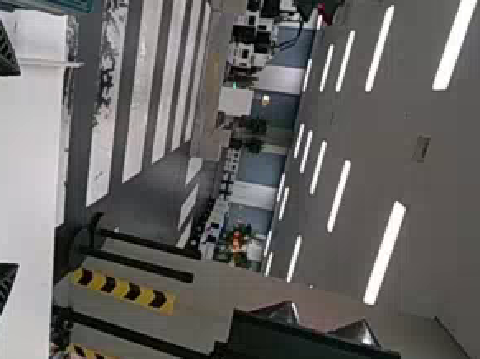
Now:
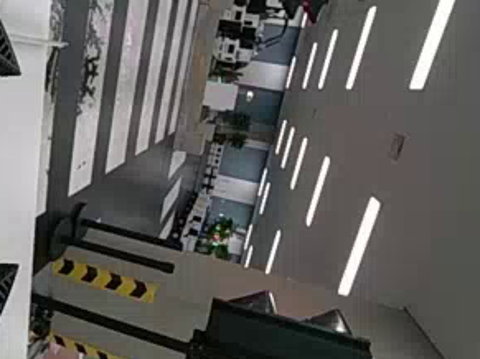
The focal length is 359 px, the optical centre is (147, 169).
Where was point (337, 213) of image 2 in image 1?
[360, 218]
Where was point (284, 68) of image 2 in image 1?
[300, 71]
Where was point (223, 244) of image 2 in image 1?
[242, 251]
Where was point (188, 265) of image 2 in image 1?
[207, 275]
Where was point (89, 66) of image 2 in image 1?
[104, 78]
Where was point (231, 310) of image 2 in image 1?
[253, 321]
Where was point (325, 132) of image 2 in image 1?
[345, 135]
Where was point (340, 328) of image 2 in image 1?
[367, 340]
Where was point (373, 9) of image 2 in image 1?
[391, 8]
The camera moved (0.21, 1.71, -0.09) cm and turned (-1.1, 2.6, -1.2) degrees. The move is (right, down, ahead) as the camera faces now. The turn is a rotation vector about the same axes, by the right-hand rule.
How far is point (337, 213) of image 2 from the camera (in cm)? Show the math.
Match in image 1: (360, 218)
Lens distortion: small
With the camera's turn undone = (360, 218) rotated by (1.1, -2.6, 1.2) degrees = (337, 214)
Disparity in y = 214 - 213 = 1 px, too small to triangulate
Depth ≈ 495.0 cm
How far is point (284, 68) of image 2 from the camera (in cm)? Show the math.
Match in image 1: (300, 71)
Lens distortion: small
With the camera's turn undone = (300, 71) rotated by (1.1, -2.6, 1.2) degrees = (284, 68)
Disparity in x = 284 - 284 = 0 px, too small to triangulate
Depth ≈ 1438.3 cm
